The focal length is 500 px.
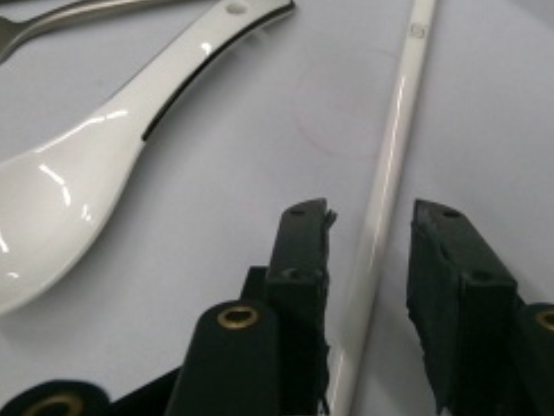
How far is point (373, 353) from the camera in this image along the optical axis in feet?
0.381

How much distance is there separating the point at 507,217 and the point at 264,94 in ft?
0.256

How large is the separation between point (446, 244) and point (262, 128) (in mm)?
81

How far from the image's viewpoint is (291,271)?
0.072 m

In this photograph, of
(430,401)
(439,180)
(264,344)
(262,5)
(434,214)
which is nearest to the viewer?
(264,344)

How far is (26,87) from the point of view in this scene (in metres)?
0.166

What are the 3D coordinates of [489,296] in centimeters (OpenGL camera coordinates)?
(3.0, -1.2, -6.6)

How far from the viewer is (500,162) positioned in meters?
0.129

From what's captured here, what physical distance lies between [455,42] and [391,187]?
53mm

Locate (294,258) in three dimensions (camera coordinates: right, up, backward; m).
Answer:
(0.003, -0.008, -0.075)

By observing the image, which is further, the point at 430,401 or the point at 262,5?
the point at 262,5

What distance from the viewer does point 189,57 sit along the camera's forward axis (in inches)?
5.62

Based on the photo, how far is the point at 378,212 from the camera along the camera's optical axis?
0.130m

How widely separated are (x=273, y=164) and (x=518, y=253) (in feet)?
0.227

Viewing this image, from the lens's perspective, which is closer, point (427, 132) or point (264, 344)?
point (264, 344)

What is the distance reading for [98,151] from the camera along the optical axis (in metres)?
0.138

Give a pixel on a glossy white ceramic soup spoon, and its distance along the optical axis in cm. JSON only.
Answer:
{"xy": [53, 196], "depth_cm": 13.9}

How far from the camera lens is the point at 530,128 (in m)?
0.132
